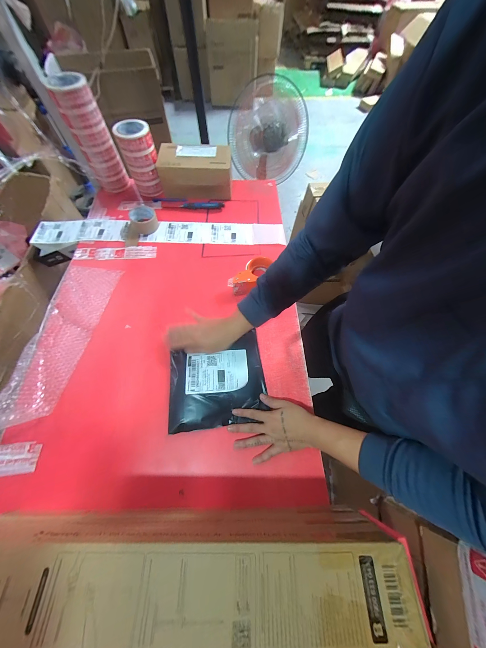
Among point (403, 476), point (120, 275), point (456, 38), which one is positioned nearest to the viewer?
point (456, 38)

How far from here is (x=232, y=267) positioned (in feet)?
2.254

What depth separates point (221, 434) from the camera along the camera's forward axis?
506mm

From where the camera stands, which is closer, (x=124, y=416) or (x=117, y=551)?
(x=117, y=551)

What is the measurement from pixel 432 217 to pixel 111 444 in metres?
0.645

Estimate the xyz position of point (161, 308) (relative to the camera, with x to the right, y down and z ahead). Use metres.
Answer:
(-0.239, -0.045, 0.622)

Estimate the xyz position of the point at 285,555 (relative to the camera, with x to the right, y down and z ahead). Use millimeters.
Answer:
(56, 308, 281)

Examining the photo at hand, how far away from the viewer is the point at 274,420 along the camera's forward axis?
0.461m

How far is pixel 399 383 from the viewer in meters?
0.255

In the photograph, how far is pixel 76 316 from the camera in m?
0.592

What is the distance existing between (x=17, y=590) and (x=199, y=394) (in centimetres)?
33.2

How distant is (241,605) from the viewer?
0.260 metres

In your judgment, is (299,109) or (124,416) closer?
(124,416)

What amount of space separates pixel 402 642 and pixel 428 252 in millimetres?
447

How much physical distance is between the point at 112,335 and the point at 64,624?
0.474m

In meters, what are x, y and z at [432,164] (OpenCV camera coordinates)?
(0.146, -0.124, 0.164)

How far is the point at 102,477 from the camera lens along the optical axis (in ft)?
1.428

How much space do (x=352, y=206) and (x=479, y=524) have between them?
388mm

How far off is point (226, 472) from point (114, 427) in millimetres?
275

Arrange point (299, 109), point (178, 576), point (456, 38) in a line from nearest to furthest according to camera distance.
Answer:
point (456, 38), point (178, 576), point (299, 109)

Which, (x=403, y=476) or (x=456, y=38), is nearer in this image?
(x=456, y=38)

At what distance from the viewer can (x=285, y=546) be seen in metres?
0.286

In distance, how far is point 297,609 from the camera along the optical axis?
0.855 ft
